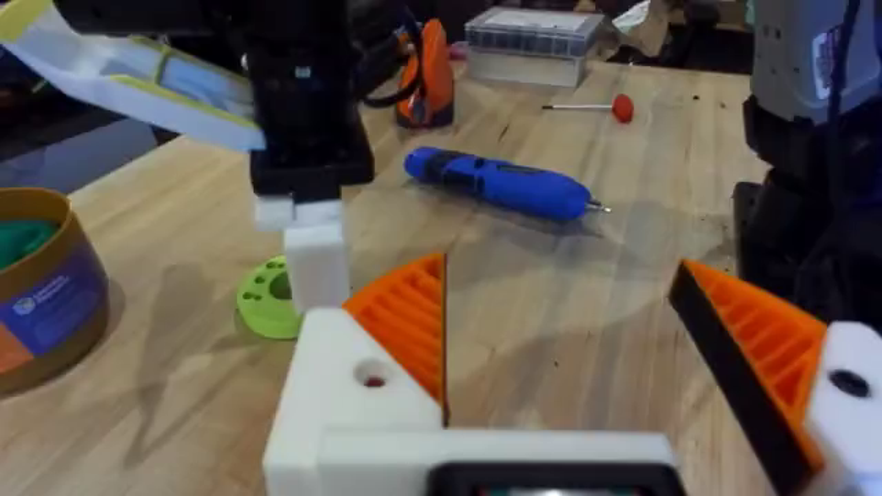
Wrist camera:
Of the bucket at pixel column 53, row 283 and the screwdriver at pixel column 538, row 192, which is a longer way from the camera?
the screwdriver
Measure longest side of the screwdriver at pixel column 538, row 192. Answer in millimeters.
220 mm
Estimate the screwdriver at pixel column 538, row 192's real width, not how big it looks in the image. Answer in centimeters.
4.1 cm
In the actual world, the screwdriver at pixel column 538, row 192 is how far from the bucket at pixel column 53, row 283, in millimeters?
392 mm
